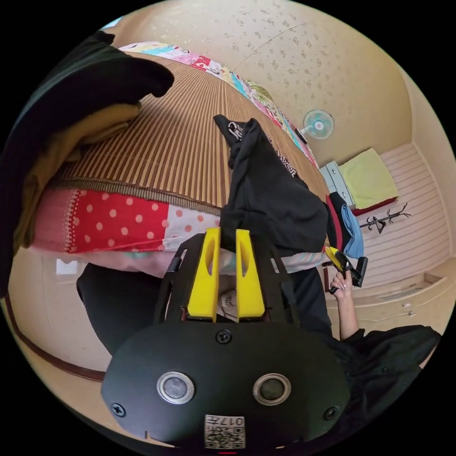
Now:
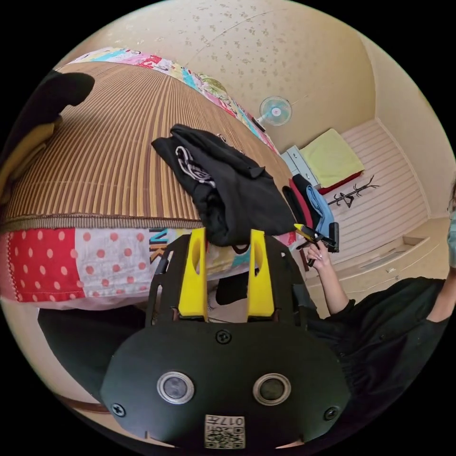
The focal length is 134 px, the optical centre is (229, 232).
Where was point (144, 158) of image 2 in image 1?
[218, 161]
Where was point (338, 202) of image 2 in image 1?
[370, 226]
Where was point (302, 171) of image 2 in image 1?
[339, 189]
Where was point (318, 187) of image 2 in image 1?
[353, 207]
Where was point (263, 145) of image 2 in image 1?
[305, 158]
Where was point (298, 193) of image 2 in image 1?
[333, 211]
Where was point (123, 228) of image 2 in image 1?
[204, 213]
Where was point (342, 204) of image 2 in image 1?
[374, 229]
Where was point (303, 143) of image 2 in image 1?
[343, 159]
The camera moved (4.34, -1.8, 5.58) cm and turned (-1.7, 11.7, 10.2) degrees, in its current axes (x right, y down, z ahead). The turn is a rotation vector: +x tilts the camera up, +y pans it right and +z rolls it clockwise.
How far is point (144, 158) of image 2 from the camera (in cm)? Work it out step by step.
Same point in image 1: (218, 161)
Lens distortion: too large to triangulate
Depth ~ 17.4 cm
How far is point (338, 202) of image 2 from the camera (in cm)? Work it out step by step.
Same point in image 1: (370, 226)
Lens distortion: too large to triangulate
Depth ~ 203.2 cm
